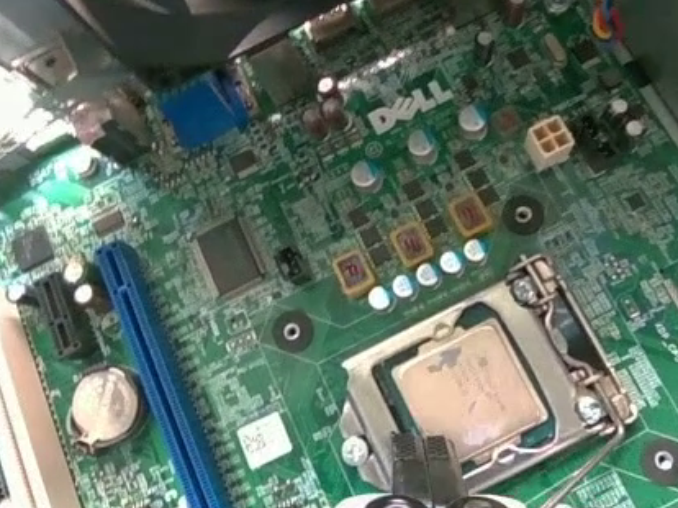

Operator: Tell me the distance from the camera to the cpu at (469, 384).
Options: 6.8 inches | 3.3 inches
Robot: 6.8 inches
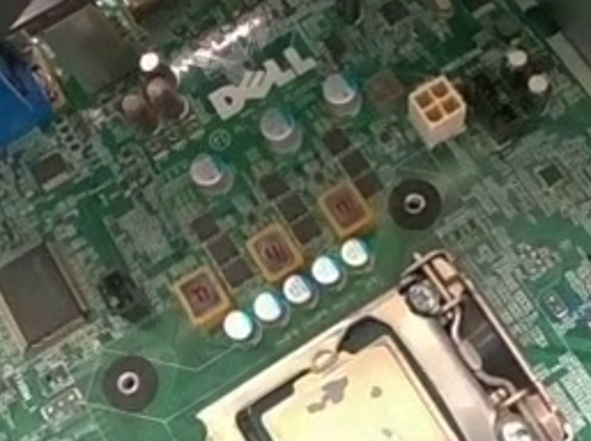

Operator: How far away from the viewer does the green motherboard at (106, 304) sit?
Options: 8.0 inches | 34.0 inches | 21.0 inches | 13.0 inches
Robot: 8.0 inches
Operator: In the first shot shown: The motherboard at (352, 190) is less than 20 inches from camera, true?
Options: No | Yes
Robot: Yes
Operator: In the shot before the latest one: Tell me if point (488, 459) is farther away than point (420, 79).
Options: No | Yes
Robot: No
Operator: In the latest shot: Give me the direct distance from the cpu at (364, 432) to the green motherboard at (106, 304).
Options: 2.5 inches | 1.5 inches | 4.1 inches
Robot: 2.5 inches
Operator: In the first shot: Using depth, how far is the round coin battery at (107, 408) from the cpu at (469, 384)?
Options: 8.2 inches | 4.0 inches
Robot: 4.0 inches
